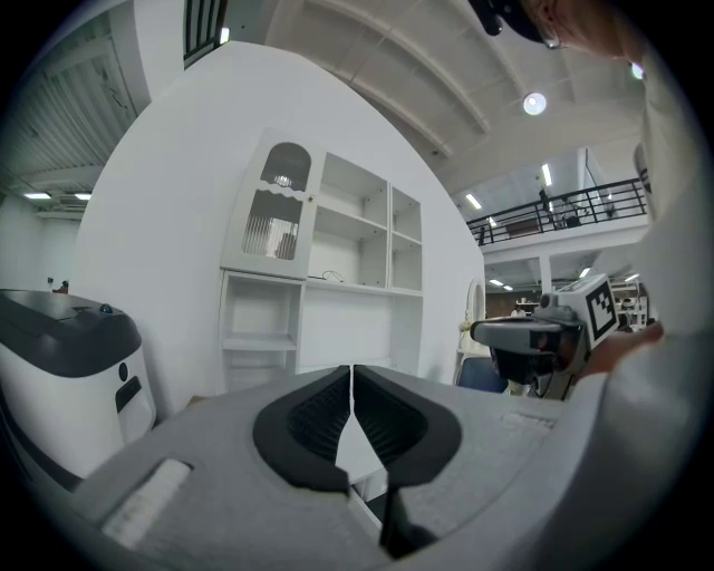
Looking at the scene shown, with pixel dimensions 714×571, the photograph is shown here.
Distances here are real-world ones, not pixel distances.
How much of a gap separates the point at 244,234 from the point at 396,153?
1.604 meters

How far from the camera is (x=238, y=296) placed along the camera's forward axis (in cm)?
67.4

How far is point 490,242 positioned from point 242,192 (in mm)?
5681

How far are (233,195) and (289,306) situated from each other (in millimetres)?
627

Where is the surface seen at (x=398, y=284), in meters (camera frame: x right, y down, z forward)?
(0.289, 0.014, 1.125)

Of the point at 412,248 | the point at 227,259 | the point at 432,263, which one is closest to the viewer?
the point at 227,259

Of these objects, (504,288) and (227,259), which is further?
(504,288)

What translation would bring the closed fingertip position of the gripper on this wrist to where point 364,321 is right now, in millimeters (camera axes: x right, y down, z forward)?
(39, 187, 908)

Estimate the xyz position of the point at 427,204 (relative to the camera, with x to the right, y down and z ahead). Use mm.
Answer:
(724, -798, 1540)

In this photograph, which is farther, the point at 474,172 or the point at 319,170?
the point at 474,172

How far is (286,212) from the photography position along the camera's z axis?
22.58 inches

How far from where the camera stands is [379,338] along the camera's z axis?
42.25 inches

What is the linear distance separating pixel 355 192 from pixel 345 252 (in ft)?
1.343

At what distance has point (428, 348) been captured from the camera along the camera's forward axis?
53.16 inches

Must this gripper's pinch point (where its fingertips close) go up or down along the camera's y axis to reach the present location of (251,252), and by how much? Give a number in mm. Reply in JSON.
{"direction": "up", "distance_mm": 155}

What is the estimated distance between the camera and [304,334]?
32.12 inches

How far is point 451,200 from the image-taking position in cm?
192.8

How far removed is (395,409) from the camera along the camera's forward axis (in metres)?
0.063

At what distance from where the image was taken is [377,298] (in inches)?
42.86

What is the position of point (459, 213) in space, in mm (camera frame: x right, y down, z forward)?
(1423, -966, 2021)

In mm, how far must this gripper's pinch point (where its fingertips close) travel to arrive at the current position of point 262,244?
561

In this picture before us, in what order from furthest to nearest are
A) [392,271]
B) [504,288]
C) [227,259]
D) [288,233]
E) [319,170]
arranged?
[504,288], [392,271], [319,170], [288,233], [227,259]

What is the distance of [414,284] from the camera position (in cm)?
101.5

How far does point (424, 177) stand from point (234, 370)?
2255 mm

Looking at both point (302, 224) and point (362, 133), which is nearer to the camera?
point (302, 224)

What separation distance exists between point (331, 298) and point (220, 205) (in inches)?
29.44

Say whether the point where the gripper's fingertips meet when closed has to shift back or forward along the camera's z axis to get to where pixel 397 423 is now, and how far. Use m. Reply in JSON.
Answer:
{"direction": "back", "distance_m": 0.049}
